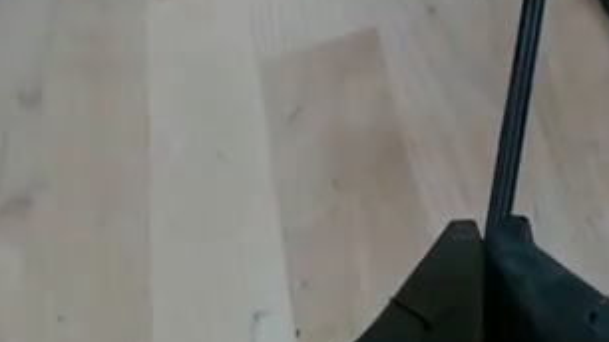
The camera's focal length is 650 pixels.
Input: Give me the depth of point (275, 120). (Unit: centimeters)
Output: approximately 24.2 centimeters
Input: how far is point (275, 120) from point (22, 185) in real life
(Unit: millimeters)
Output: approximately 101 millimeters
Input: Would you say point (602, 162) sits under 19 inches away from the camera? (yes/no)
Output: yes
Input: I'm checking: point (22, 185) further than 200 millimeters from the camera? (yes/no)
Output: yes
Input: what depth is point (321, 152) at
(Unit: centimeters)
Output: approximately 23.0 centimeters
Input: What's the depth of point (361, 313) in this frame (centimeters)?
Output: approximately 20.0 centimeters
